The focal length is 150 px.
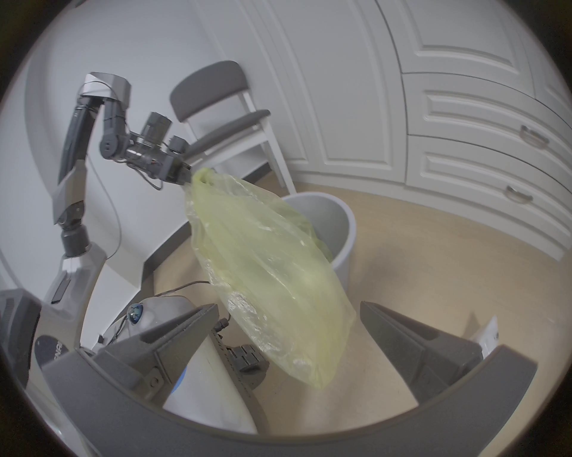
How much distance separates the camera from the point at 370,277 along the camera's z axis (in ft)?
1.234

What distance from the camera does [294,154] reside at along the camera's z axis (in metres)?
0.757

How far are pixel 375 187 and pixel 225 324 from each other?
70.4cm

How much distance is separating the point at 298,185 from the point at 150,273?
114.7 cm

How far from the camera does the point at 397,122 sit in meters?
0.338

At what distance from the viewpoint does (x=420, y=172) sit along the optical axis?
0.388m

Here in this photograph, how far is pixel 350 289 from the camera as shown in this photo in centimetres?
37.7

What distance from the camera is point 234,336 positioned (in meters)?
0.376

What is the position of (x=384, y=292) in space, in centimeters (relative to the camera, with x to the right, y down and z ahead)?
(25.1, 15.8, 33.4)

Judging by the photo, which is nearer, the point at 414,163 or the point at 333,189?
the point at 414,163

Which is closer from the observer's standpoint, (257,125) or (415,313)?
(415,313)

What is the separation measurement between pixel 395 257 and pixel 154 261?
4.239ft

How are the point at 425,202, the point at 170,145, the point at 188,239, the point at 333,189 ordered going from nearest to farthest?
the point at 170,145 → the point at 425,202 → the point at 333,189 → the point at 188,239

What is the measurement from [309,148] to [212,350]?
0.769 metres

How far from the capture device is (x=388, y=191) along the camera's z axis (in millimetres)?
538

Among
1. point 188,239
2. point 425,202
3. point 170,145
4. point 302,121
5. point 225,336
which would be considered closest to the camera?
point 170,145

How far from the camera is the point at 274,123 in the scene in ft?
2.241

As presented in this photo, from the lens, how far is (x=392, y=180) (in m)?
0.488

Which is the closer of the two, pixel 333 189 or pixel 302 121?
pixel 302 121

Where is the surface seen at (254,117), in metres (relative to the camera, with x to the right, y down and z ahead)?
(-0.090, -0.321, 0.378)

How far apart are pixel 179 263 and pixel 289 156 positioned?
87.5cm

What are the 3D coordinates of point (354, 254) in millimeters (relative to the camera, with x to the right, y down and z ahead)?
(213, 75, 448)

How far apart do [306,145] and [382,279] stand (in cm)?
63.0
